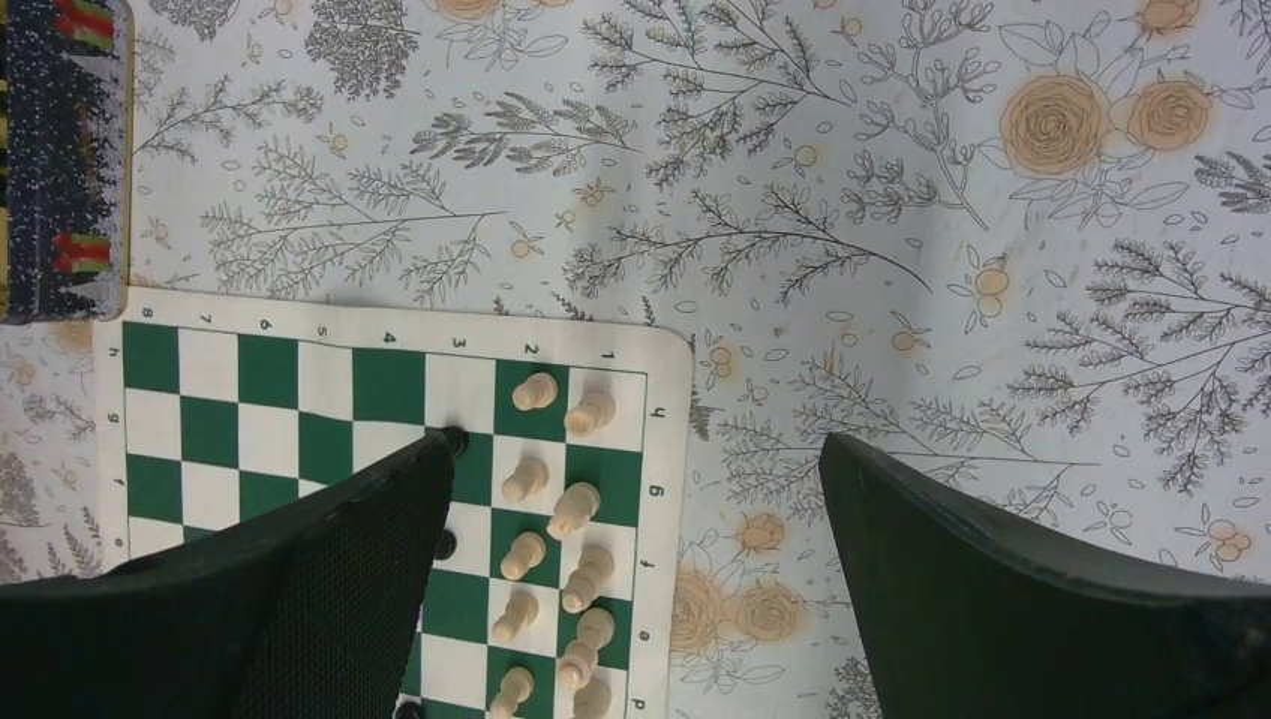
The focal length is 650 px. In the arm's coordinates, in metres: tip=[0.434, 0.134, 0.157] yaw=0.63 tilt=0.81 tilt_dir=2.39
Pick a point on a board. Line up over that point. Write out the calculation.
Board: at (263, 393)
Where the gripper would land: (706, 378)
Gap right in the image ~ -0.232 m
Gap up in the image ~ -0.010 m
Image right, in the arm's axes = (cos(yaw), sin(yaw)) = (cos(0.63), sin(0.63)) = (0.808, 0.589)
Image up, in the arm's axes = (-sin(yaw), cos(yaw)) = (-0.589, 0.808)
Move = gap right * image right + gap up * image up = -0.232 * (0.808, 0.589) + (-0.010) * (-0.589, 0.808) = (-0.182, -0.145) m
Target = tip + move = (0.434, 0.134) + (-0.182, -0.145) = (0.252, -0.011) m
Length of the move = sqrt((-0.182)**2 + (-0.145)**2) = 0.233 m
Already lined up (within 0.02 m)? 0.233 >= 0.02, so no
